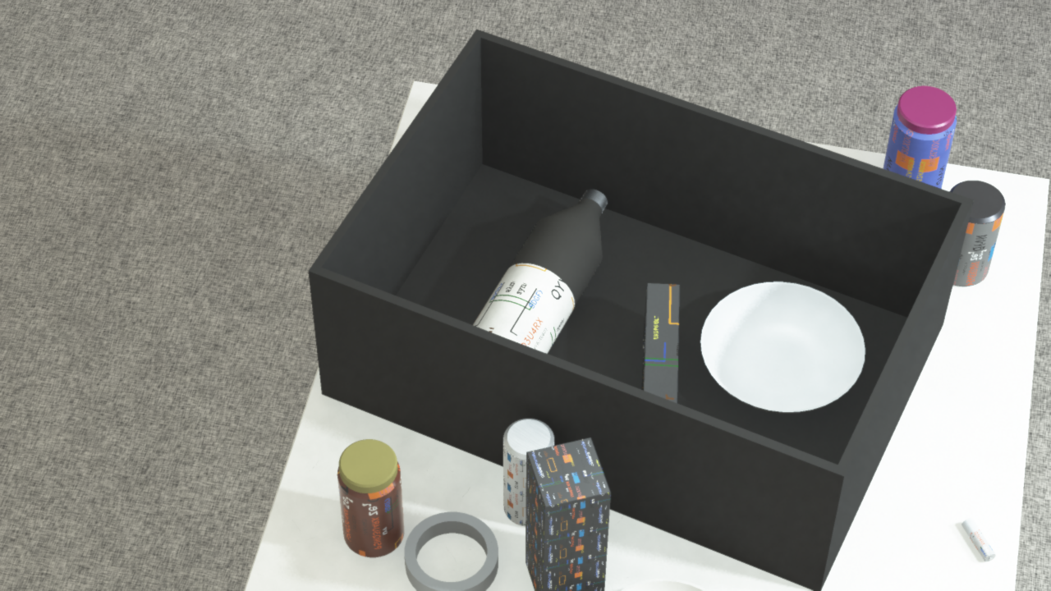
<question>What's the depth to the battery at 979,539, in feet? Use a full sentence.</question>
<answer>The distance from the camera to the battery at 979,539 comes out to 7.9 ft.</answer>
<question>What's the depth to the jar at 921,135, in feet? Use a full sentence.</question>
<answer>The distance from the camera to the jar at 921,135 comes out to 8.6 ft.</answer>
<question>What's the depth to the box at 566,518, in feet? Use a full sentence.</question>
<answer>The distance from the camera to the box at 566,518 comes out to 7.3 ft.</answer>
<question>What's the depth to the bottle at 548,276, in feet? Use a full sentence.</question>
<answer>The distance from the camera to the bottle at 548,276 comes out to 8.3 ft.</answer>
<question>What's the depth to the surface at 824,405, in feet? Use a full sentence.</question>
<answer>The distance from the camera to the surface at 824,405 comes out to 8.2 ft.</answer>
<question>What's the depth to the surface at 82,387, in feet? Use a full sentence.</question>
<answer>The distance from the camera to the surface at 82,387 comes out to 11.1 ft.</answer>
